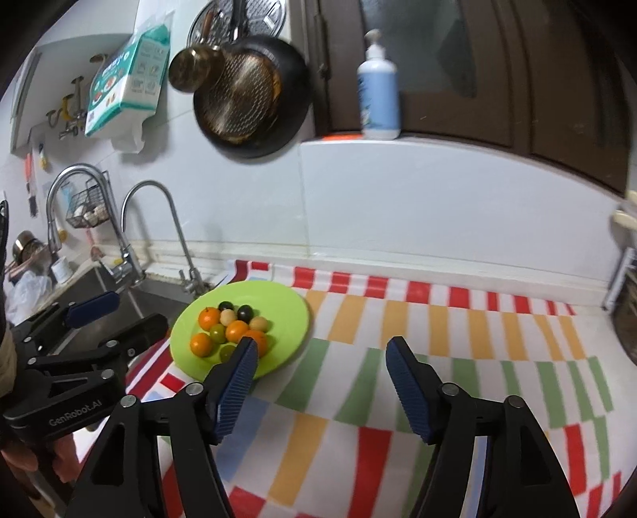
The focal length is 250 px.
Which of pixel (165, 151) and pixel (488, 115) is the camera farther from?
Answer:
pixel (165, 151)
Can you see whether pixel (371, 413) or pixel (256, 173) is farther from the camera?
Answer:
pixel (256, 173)
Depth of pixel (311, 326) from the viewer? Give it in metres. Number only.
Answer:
0.360
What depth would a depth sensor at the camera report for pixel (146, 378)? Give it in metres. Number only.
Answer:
0.269
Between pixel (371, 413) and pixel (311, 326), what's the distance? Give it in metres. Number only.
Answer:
0.162
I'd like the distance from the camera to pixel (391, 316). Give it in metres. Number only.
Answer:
0.365
